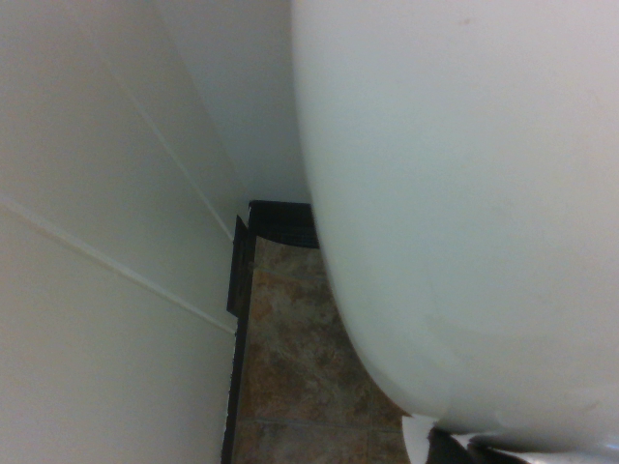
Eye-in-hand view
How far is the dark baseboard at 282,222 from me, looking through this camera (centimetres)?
75.0 centimetres
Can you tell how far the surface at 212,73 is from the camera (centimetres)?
50.6 centimetres
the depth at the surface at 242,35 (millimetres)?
461 millimetres
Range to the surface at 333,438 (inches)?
25.7 inches
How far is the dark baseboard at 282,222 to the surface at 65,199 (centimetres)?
44.1 centimetres
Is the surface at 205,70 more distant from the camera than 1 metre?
No
